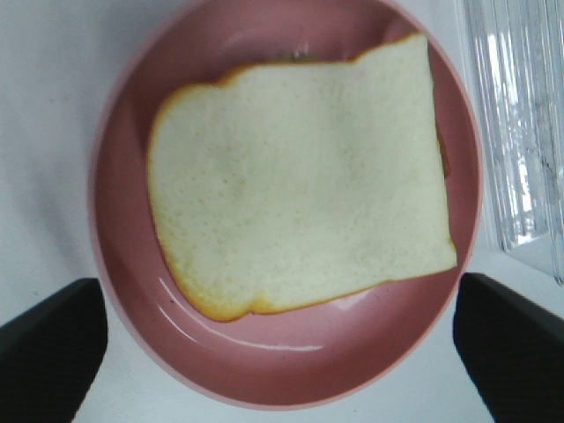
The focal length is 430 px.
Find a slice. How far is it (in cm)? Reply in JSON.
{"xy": [298, 193], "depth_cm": 20.1}
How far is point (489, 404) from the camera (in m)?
0.106
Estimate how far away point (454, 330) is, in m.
0.124
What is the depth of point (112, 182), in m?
0.192
